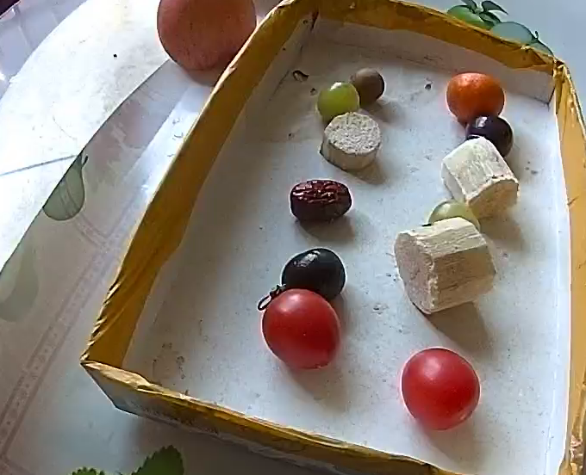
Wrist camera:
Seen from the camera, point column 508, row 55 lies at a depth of 33 centimetres.
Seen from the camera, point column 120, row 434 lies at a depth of 20 centimetres.
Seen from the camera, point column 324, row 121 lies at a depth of 31 centimetres.
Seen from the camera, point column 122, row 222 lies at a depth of 27 centimetres.
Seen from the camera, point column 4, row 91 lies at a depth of 41 centimetres.
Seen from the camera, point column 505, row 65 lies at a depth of 34 centimetres.
